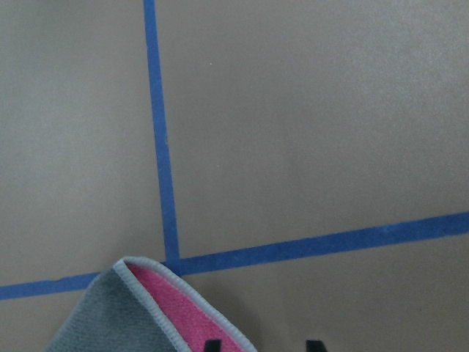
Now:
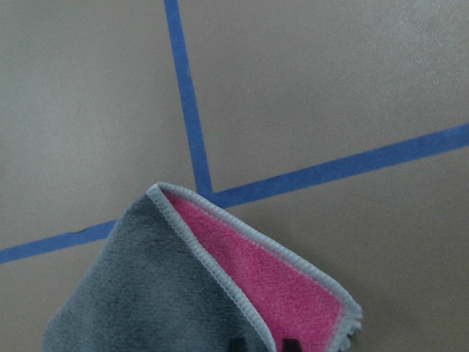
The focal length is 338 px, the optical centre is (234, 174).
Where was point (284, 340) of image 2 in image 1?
out of view
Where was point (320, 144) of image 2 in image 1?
[276, 225]
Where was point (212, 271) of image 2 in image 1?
[171, 337]
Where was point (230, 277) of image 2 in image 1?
[186, 344]
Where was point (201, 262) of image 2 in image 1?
[161, 328]
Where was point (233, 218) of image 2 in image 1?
[191, 290]
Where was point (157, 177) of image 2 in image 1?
[130, 236]
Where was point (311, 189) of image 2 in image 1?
[266, 266]
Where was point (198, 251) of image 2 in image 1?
[159, 318]
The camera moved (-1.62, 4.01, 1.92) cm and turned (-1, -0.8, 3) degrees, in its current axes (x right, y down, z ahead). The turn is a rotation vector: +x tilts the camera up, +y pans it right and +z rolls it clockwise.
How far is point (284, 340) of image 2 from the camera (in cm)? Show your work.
Match in image 1: out of view, so can't triangulate
Depth ~ 15.4 cm
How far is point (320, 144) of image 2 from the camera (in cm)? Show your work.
Match in image 1: (276, 225)
Lens distortion: small
With the camera's turn undone = (276, 225) rotated by (1, 0.8, -3) degrees = (283, 217)
Disparity in y = 217 - 144 = 73 px
Pixels from centre = 217 - 174 = 43 px
Depth = (focal length * move down - pixels from centre * move ahead) / disparity = (338 * 4.01 - 43 * 1.92) / 73 = (1355.38 - 82.56) / 73 = 1272.82 / 73 = 17.4 cm
